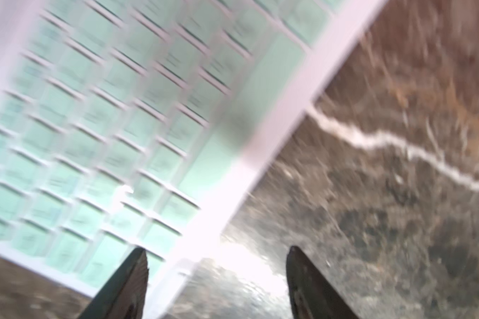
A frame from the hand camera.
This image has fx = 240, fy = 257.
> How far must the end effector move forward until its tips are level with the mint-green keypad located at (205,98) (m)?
0.043 metres
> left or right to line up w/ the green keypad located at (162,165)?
left
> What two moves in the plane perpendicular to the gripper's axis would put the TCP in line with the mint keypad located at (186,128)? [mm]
left 14 millimetres, up 35 millimetres
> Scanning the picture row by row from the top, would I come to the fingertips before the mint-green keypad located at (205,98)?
no
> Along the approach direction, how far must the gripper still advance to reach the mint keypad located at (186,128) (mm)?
40 millimetres
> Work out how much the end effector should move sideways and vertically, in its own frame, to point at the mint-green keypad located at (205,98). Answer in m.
left 0.005 metres, up 0.048 metres
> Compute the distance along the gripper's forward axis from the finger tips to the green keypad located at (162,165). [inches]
1.4 inches
